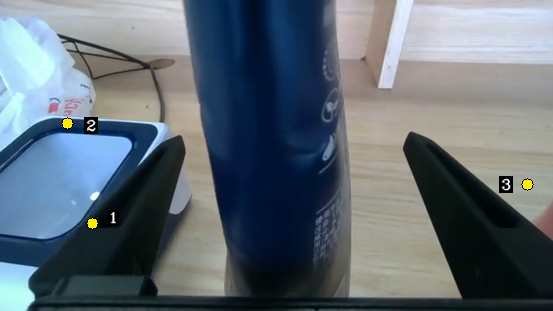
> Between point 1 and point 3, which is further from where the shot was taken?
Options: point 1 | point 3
point 3
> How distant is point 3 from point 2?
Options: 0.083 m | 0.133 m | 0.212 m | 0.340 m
0.340 m
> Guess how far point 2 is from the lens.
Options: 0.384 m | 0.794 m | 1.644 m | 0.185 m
0.185 m
